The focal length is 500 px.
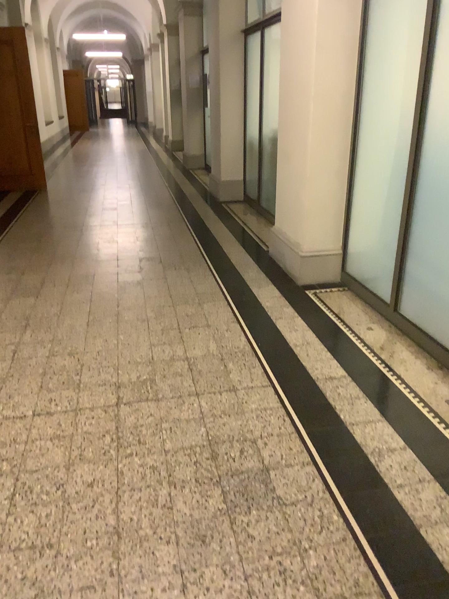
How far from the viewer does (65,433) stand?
2307mm

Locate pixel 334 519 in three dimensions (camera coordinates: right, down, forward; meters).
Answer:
(0.40, 0.81, 1.82)

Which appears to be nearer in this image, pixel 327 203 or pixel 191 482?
pixel 191 482

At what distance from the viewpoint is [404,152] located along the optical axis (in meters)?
2.98

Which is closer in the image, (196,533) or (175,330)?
(196,533)

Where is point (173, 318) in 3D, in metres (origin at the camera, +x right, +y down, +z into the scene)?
(-0.36, 0.14, 3.46)

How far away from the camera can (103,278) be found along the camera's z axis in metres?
4.22

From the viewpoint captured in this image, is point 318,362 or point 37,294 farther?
point 37,294

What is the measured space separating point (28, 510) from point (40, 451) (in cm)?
34

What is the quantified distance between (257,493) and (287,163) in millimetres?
2691

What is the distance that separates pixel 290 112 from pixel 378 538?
2943 millimetres

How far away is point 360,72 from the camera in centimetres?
358

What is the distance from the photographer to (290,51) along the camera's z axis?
3.51m

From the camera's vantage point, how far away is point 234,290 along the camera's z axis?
3.96 metres

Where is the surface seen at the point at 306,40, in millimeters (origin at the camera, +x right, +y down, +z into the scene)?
(556, -1771, 3420)

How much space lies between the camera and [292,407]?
2471 millimetres

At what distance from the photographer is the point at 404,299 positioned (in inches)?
128

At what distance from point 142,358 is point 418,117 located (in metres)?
2.14

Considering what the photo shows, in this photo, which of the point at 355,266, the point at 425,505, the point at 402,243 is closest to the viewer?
the point at 425,505

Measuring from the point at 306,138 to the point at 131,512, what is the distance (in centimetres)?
285

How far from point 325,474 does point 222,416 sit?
0.59m

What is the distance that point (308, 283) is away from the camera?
4.02 m

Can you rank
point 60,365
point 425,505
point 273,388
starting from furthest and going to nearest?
point 60,365
point 273,388
point 425,505
